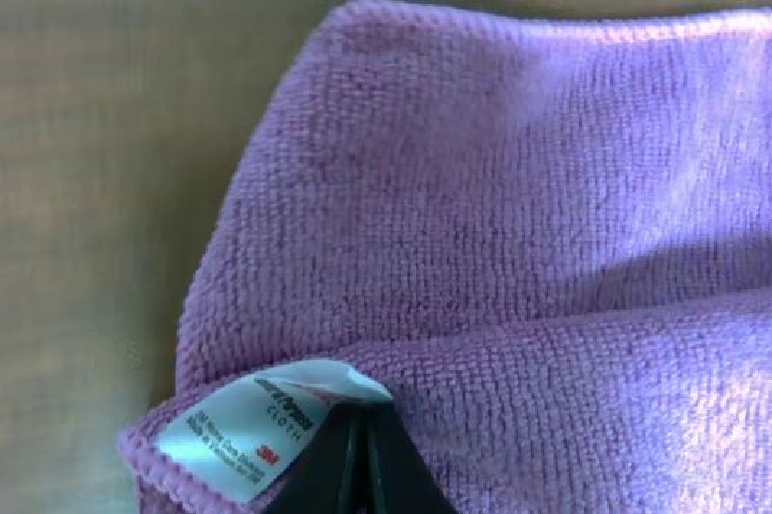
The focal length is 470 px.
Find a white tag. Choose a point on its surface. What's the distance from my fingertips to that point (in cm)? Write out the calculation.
Where the fingertips would meet: pixel (353, 426), depth ≈ 9.5 cm
White tag: pixel (237, 438), depth ≈ 8.4 cm
Forward = object depth - fingertip depth = 8.4 - 9.5 = -1.1 cm
Right of the fingertips ≈ -2.1 cm
Down from the fingertips ≈ -0.2 cm
Total distance = sqrt(forward^2 + right^2 + down^2) = sqrt((-1.1)^2 + (-2.1)^2 + (-0.2)^2) = 2.4 cm
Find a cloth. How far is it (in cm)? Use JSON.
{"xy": [517, 233], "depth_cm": 10.2}
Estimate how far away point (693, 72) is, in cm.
10.5
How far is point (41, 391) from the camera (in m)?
0.092
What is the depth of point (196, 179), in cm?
9.4
